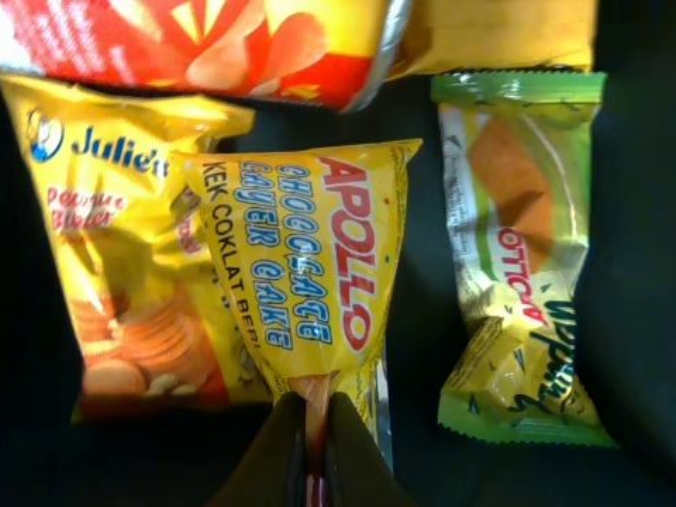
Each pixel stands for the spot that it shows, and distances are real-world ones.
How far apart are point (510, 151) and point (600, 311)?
0.061 m

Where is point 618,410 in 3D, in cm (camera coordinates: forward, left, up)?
(14.2, -8.5, -4.8)

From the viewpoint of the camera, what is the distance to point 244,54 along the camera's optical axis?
93mm

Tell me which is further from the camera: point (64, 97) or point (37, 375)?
point (37, 375)

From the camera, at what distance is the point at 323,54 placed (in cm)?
9.5

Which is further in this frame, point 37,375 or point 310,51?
point 37,375

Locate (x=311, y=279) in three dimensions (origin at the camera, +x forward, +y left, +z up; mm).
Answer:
(88, 5, -5)

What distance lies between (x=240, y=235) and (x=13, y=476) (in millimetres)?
89

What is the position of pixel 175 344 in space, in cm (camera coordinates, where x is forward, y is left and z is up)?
(12.1, 4.4, -2.5)

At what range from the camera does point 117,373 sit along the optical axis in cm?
11.6

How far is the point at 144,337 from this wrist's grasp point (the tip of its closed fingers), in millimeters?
50

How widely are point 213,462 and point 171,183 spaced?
72 millimetres

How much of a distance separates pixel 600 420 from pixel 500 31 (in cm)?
12.3

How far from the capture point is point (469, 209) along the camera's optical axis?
6.02 inches

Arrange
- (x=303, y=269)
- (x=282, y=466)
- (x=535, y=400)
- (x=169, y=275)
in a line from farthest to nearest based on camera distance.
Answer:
(x=535, y=400) → (x=169, y=275) → (x=303, y=269) → (x=282, y=466)

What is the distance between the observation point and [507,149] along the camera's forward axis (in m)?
0.146

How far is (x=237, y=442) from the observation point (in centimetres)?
12.3

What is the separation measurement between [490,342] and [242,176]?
0.333ft

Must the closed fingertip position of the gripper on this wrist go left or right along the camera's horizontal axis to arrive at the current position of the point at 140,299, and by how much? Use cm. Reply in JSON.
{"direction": "left", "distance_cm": 4.5}

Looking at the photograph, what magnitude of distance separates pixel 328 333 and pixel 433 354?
9.0 cm

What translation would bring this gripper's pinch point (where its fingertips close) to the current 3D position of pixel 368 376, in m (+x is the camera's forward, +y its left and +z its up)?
(0.000, -0.013, 0.008)

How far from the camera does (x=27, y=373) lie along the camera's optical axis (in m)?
0.136

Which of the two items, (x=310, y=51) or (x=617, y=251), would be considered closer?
(x=310, y=51)

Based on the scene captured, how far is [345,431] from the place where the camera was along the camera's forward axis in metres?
0.074

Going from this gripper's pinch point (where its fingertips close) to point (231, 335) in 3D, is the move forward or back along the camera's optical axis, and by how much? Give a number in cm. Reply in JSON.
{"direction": "forward", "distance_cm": 3.3}

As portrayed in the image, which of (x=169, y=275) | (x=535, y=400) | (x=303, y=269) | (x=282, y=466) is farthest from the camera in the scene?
(x=535, y=400)

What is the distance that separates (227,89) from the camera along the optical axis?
0.104 meters
